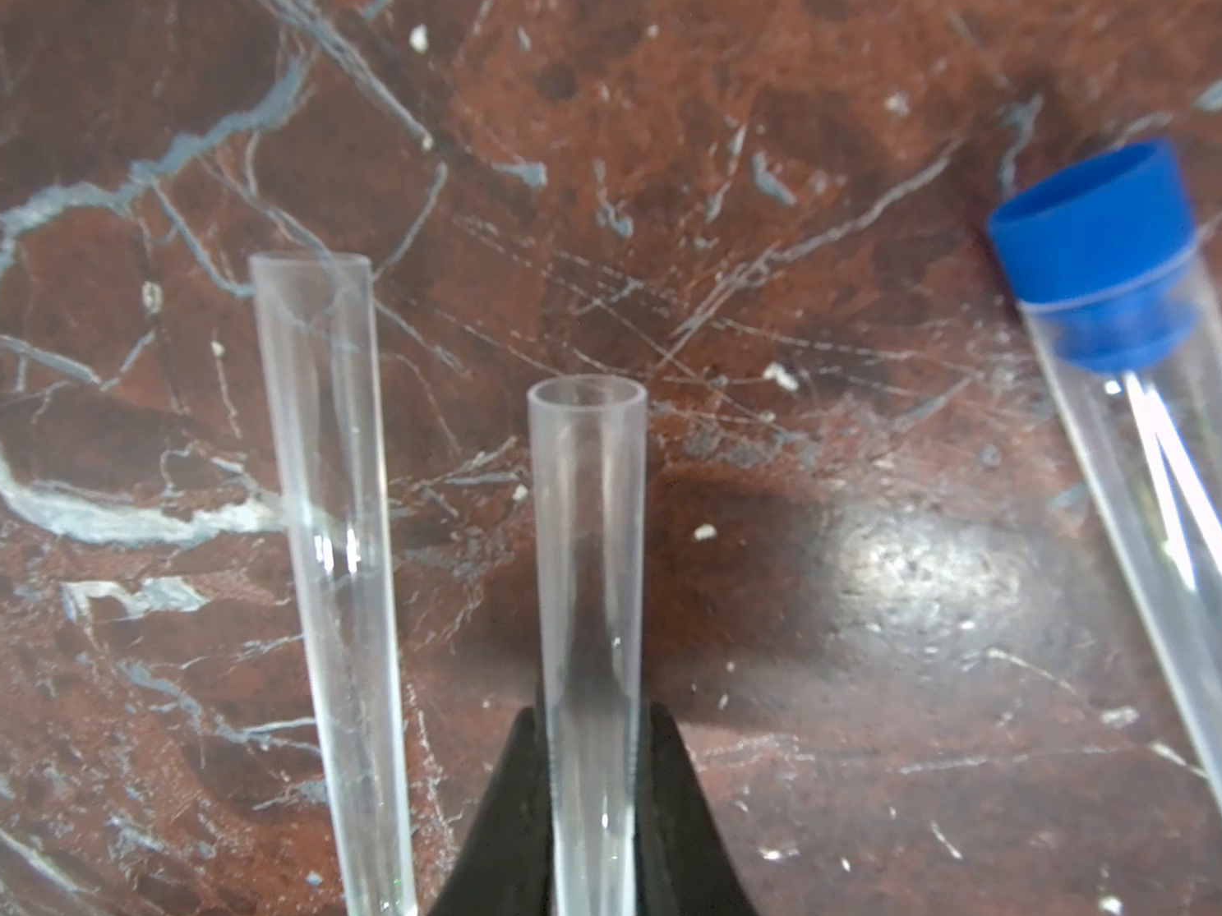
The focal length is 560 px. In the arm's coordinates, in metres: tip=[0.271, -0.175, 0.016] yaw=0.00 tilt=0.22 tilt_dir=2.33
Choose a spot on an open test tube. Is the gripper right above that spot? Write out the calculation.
Open test tube: pixel (585, 531)
Spot straight below the gripper: (599, 716)
Error right in the picture ≈ -0.002 m
Error up in the picture ≈ 0.035 m
Picture right, in the arm's axes = (cos(yaw), sin(yaw)) = (cos(0.00), sin(0.00)) = (1.000, 0.000)
Picture up, in the arm's axes = (-sin(yaw), cos(yaw)) = (0.000, 1.000)
Move = error right × picture right + error up × picture up = -0.002 × (1.000, 0.000) + 0.035 × (0.000, 1.000) = (-0.002, 0.035) m
New position = tip + move = (0.271, -0.175) + (-0.002, 0.035) = (0.269, -0.140) m
Distance to move = √((-0.002)² + 0.035²) = 0.035 m
Lined up (within 0.02 m)? 0.035 ≥ 0.02, so no
